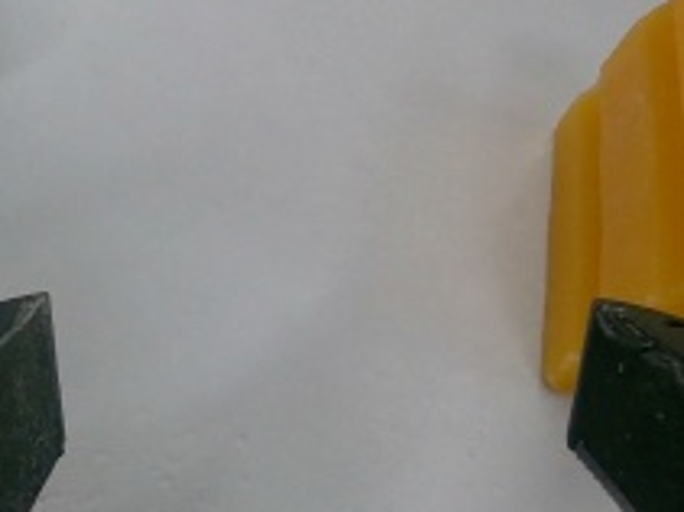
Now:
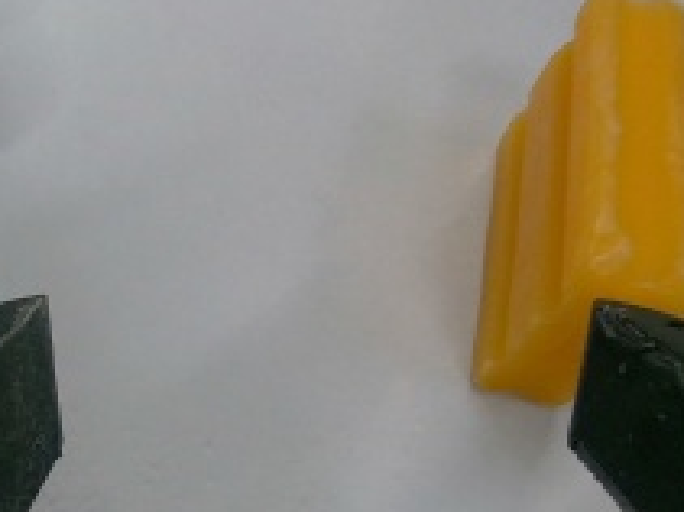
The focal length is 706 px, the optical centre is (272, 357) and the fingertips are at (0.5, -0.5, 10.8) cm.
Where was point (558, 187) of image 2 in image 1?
[667, 153]
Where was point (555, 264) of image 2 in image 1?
[679, 234]
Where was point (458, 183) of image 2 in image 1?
[515, 165]
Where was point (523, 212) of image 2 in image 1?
[609, 189]
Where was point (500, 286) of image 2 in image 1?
[579, 273]
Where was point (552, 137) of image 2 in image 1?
[650, 102]
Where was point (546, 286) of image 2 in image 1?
[665, 261]
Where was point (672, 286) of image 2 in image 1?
out of view
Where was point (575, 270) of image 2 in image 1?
out of view
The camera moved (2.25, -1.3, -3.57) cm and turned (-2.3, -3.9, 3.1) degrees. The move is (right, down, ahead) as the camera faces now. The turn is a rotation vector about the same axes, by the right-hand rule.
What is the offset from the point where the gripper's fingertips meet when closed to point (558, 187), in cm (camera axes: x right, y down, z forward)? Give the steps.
In image 1: (667, 153)
Lens distortion: small
Without the rotation = (667, 153) rotated by (2.3, 3.9, -3.1) degrees = (725, 89)
Disparity in x = 725 − 558 = 167 px
Pixels from centre = 725 − 272 = 453 px
Depth = (focal length × move right − pixels from centre × move ahead) ÷ disparity = (706 × 2.25 − 453 × (-3.57)) ÷ 167 = (1588.5 − (-1617.21)) ÷ 167 = 3205.71 ÷ 167 = 19.2 cm
Right of the camera = (x − centre x) × depth ÷ focal length = (558 − 272) × 19.2 ÷ 706 = 7.8 cm
Down from the camera = (y − centre y) × depth ÷ focal length = (187 − 357) × 19.2 ÷ 706 = -4.6 cm
Offset = (right, down, depth) − fingertips = (7.8, -4.6, 19.2) − (0.5, -0.5, 10.8) = (7.3, -4.1, 8.4) cm
Would closing now pinch that exact spot? no
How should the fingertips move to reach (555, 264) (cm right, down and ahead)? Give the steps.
In image 1: (679, 234)
Lens distortion: small
Without the rotation = (679, 234) rotated by (2.3, 3.9, -3.1) degrees = (741, 174)
Disparity in x = 741 − 555 = 186 px
Pixels from centre = 741 − 272 = 469 px
Depth = (focal length × move right − pixels from centre × move ahead) ÷ disparity = (706 × 2.25 − 469 × (-3.57)) ÷ 186 = (1588.5 − (-1674.33)) ÷ 186 = 3262.83 ÷ 186 = 17.5 cm
Right of the camera = (x − centre x) × depth ÷ focal length = (555 − 272) × 17.5 ÷ 706 = 7.0 cm
Down from the camera = (y − centre y) × depth ÷ focal length = (264 − 357) × 17.5 ÷ 706 = -2.3 cm
Offset = (right, down, depth) − fingertips = (7.0, -2.3, 17.5) − (0.5, -0.5, 10.8) = (6.5, -1.8, 6.7) cm
Would closing now pinch that exact spot? no
